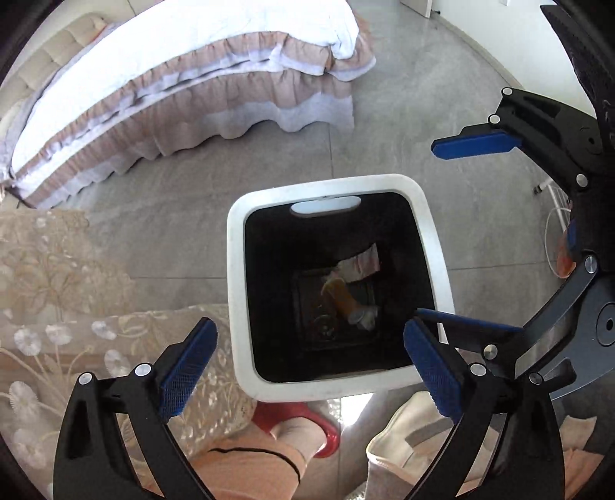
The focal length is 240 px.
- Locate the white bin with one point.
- x=238, y=269
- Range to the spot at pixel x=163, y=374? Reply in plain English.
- The depth is 6.5 centimetres.
